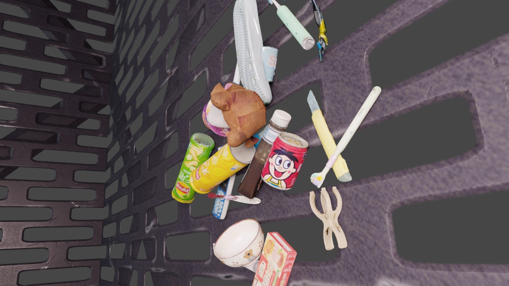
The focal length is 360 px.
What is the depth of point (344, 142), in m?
0.576
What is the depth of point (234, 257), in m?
0.853
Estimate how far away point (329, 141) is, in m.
0.629
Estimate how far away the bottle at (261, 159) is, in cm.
75.5
